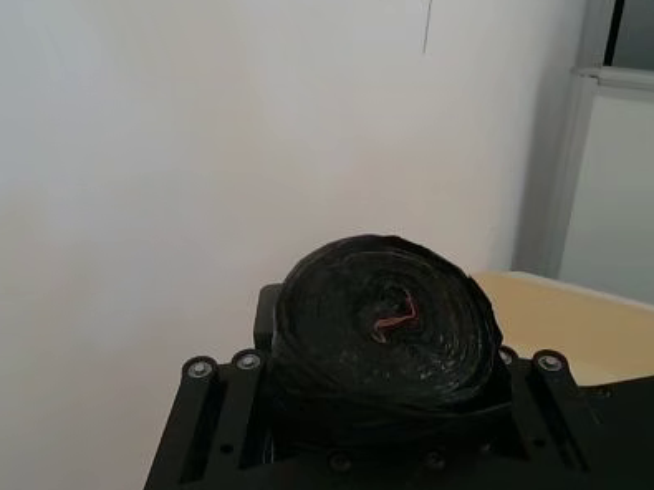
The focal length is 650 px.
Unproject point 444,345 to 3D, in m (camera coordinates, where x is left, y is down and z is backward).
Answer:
(-0.027, 0.023, -0.147)

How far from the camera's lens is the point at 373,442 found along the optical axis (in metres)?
0.13

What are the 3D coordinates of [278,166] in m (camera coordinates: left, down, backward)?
(0.023, -0.038, -0.320)

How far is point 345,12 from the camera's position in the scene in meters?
0.35

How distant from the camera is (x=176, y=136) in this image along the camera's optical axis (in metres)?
0.25

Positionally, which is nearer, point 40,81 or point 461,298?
point 461,298

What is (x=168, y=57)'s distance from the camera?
0.779 feet

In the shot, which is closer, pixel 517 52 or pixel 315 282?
pixel 315 282

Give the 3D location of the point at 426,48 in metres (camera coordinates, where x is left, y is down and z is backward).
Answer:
(-0.072, -0.141, -0.468)

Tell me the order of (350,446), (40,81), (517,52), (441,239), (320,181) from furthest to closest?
(517,52)
(441,239)
(320,181)
(40,81)
(350,446)

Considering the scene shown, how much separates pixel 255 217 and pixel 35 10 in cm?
14.4

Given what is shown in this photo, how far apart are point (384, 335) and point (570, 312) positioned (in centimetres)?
51.6

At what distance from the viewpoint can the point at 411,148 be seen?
1.572ft

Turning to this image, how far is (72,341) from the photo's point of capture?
0.22 metres

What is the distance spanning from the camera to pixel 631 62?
1133 millimetres

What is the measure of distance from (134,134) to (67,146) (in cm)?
2.9

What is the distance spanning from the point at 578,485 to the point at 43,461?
174mm

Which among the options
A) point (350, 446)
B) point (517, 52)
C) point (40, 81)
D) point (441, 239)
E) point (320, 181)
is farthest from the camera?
point (517, 52)

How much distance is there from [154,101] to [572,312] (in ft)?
1.61

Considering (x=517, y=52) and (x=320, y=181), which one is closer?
(x=320, y=181)

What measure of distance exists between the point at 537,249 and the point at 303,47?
705 mm

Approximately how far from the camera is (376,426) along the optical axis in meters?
0.13

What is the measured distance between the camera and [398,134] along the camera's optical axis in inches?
17.73
